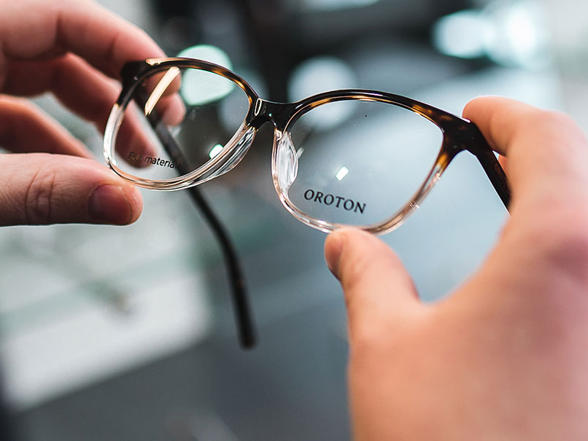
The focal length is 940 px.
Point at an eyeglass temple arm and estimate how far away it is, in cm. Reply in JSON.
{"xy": [218, 234], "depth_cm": 37.2}
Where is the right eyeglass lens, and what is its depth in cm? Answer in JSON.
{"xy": [358, 161], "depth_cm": 26.8}
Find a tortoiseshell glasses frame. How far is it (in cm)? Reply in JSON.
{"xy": [281, 122], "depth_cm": 28.6}
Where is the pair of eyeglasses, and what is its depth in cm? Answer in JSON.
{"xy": [303, 156], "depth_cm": 28.0}
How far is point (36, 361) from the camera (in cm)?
48.2
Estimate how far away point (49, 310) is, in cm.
48.3
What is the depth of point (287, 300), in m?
0.523
